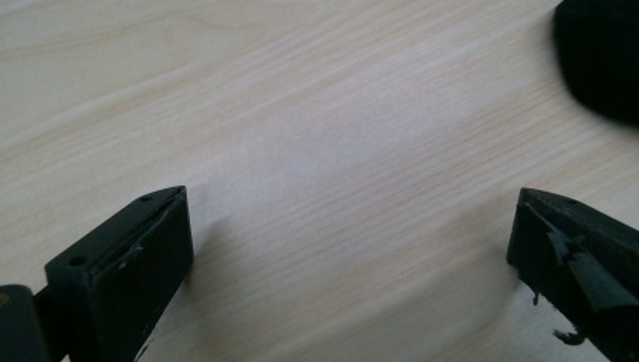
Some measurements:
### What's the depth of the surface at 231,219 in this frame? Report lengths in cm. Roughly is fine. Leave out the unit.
10

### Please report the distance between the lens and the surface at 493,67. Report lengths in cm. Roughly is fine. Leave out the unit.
12

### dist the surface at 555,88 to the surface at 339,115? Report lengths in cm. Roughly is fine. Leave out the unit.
8

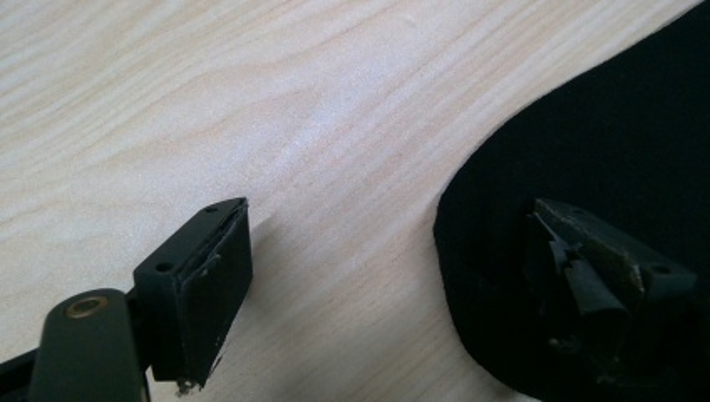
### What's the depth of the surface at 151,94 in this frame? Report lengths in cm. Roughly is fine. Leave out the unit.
12

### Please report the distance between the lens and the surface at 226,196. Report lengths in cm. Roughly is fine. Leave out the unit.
11

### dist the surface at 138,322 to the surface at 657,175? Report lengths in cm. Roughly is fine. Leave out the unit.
14

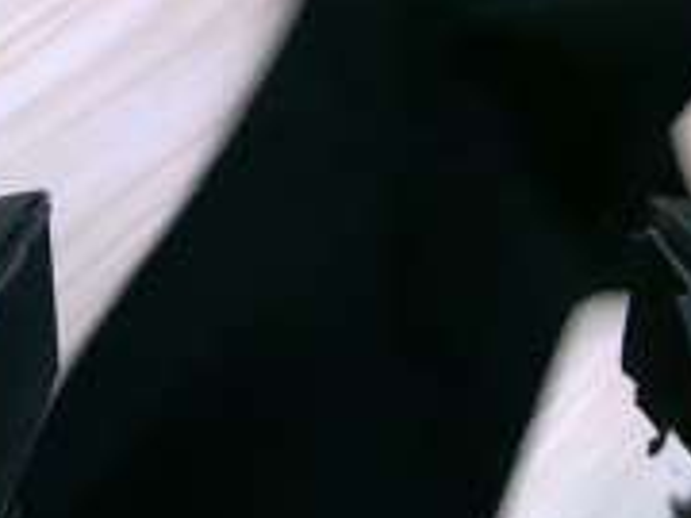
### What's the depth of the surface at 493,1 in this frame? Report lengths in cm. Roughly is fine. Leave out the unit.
21

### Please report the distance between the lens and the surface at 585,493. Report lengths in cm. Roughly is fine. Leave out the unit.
17

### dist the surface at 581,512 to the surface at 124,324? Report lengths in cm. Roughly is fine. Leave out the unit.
10

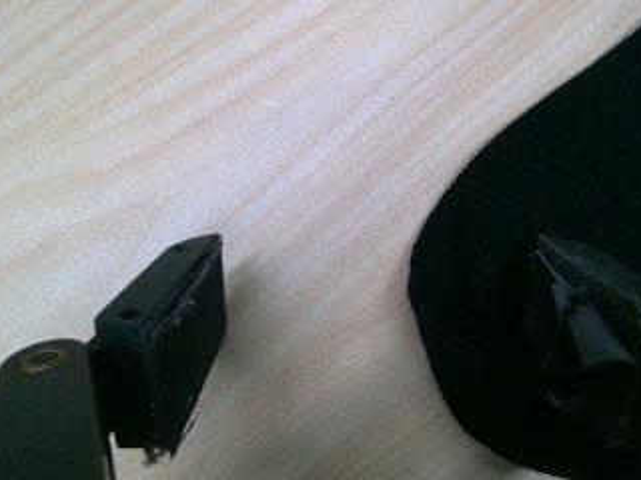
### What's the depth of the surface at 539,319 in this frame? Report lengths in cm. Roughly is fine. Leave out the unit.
8

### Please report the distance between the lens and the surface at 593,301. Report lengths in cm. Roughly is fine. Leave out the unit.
7

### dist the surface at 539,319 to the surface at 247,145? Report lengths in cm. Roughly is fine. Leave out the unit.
8

